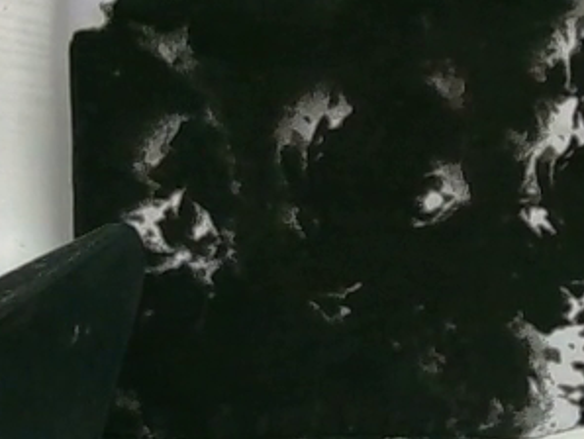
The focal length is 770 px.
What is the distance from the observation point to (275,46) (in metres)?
0.29

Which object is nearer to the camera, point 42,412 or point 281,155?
point 42,412

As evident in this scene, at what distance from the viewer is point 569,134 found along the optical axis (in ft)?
1.10

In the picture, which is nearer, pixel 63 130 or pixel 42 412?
pixel 42 412

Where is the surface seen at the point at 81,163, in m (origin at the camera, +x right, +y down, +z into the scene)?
(-0.069, -0.019, 0.264)

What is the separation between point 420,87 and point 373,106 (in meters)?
0.02

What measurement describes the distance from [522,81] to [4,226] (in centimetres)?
21.6

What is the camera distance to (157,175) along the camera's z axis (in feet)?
0.88

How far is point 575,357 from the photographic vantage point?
330 mm

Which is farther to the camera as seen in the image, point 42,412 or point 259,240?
point 259,240

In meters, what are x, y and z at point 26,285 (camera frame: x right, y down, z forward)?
(-0.037, 0.009, 0.115)

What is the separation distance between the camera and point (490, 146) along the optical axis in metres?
0.33

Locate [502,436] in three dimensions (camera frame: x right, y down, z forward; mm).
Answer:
(87, 89, 314)

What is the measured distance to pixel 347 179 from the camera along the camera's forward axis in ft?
1.00

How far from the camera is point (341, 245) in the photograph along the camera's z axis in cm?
30.2

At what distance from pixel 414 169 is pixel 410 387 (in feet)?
0.29

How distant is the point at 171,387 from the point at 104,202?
6.5 cm

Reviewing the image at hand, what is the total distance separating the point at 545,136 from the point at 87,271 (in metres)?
0.25

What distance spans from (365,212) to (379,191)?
0.035ft

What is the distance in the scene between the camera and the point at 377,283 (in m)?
0.30

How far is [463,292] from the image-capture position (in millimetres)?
318
